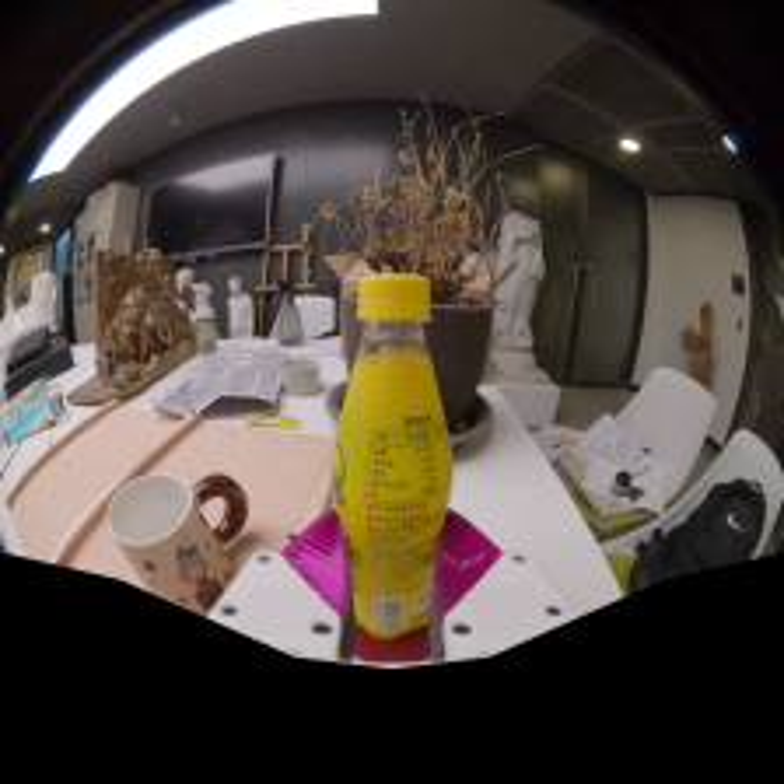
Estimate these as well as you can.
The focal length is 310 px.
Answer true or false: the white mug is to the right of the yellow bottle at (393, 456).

false

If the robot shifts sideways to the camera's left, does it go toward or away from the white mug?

toward

